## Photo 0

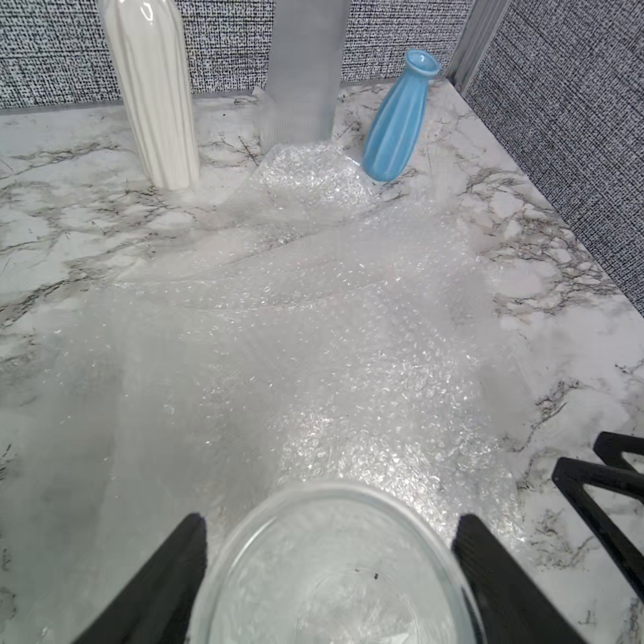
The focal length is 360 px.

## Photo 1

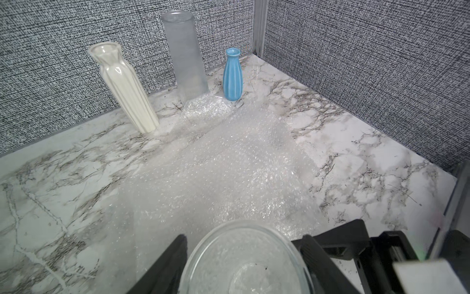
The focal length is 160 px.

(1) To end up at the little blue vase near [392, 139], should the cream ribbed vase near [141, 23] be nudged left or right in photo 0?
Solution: Right.
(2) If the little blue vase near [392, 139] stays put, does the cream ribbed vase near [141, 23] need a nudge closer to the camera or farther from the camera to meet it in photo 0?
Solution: Farther.
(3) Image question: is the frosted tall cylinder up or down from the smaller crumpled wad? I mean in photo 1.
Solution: Up.
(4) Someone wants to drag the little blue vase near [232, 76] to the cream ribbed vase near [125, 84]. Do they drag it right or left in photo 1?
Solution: Left.
